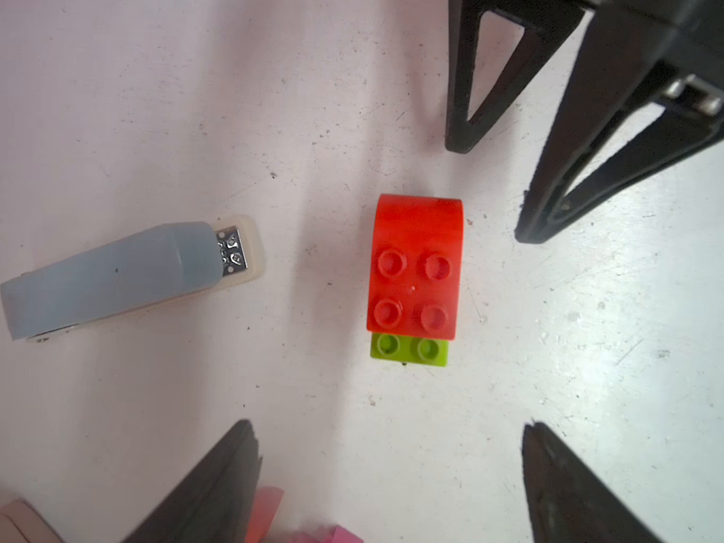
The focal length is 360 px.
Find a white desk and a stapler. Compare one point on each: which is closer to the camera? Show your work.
White desk: at (92, 90), depth: about 25.0 cm
Stapler: at (132, 278), depth: about 17.8 cm
Comparison: 17.8 < 25.0
Closer to the camera: stapler
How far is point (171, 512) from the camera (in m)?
0.065
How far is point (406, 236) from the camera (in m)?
0.127
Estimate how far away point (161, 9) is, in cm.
24.3
